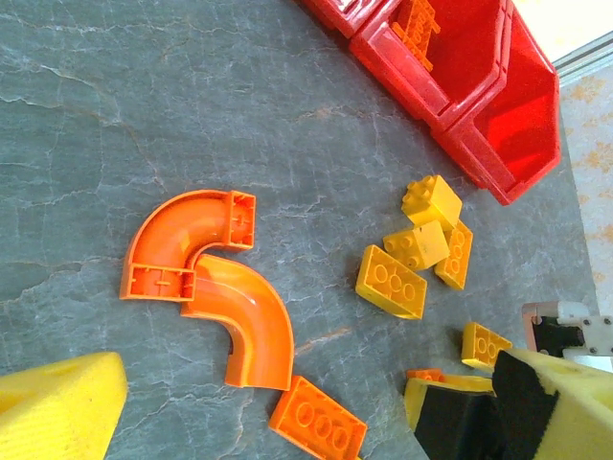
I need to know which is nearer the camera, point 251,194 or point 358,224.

Point 251,194.

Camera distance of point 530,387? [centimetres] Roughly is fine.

Approximately 8 centimeters.

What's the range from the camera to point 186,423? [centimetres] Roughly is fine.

Approximately 19 centimeters.

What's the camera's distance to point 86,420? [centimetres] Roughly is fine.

Approximately 8 centimeters.

